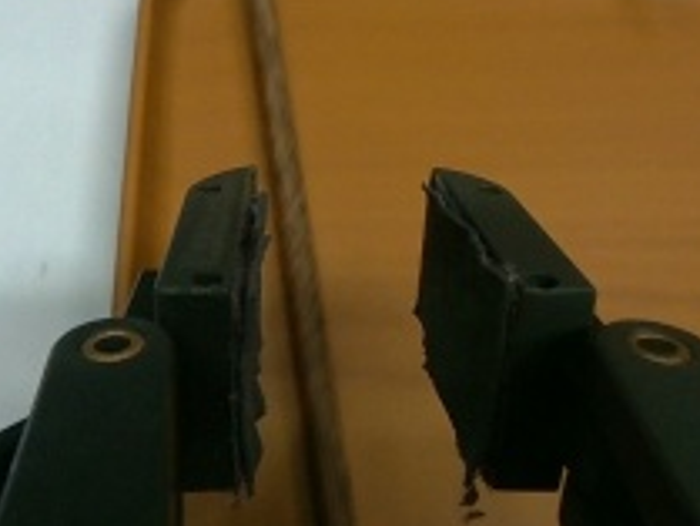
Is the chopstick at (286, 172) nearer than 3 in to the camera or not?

nope

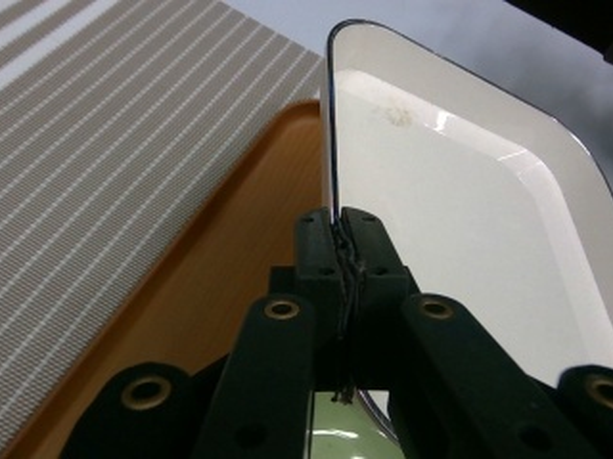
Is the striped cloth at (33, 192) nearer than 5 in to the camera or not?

nope

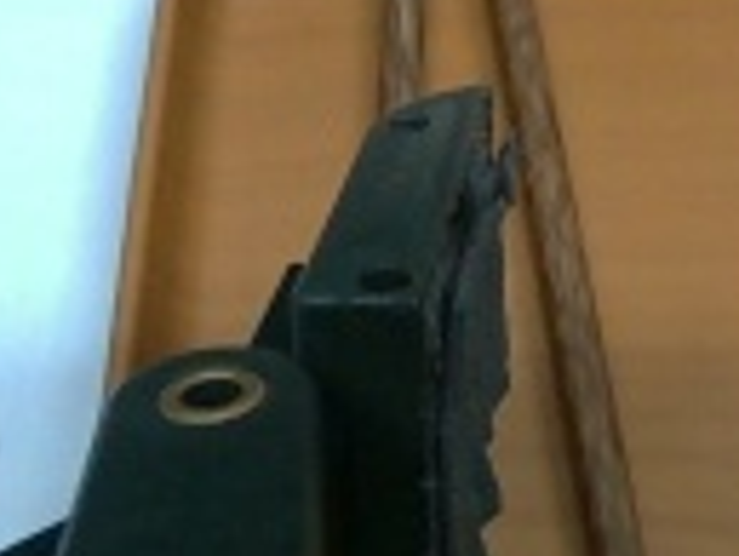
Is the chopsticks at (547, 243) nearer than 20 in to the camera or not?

yep

